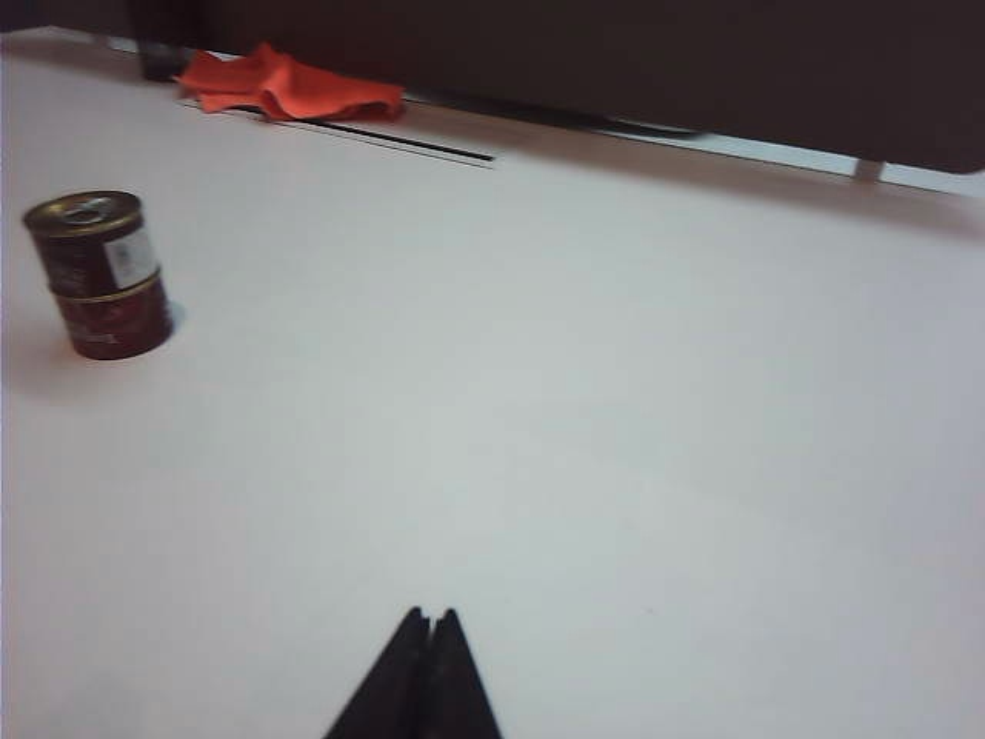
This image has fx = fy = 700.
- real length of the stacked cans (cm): 8.7
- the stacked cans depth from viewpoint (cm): 34.9
